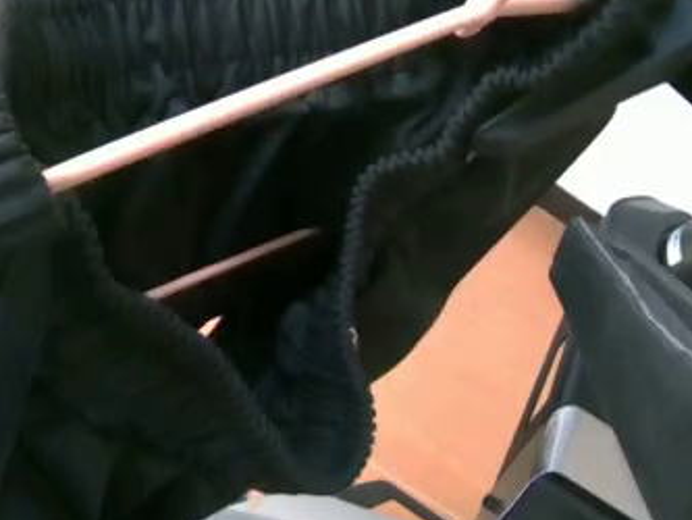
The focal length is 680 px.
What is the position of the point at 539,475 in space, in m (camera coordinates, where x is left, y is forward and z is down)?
(-0.118, 0.433, 0.133)

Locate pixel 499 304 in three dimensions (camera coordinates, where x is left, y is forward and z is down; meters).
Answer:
(-0.341, 1.592, 0.102)

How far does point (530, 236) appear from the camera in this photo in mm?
1718

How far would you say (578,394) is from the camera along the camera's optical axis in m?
0.470

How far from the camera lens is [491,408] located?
4.785 feet

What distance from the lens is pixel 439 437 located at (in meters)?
1.379

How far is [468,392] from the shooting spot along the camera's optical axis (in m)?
1.457

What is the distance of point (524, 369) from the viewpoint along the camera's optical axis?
5.017 feet

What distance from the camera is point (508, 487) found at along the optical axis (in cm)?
45.6

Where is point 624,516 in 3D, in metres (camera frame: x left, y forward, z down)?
(-0.171, 0.440, 0.160)

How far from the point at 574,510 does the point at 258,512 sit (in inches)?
21.93

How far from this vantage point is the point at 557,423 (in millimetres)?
452

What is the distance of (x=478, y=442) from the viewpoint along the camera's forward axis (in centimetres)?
141.1
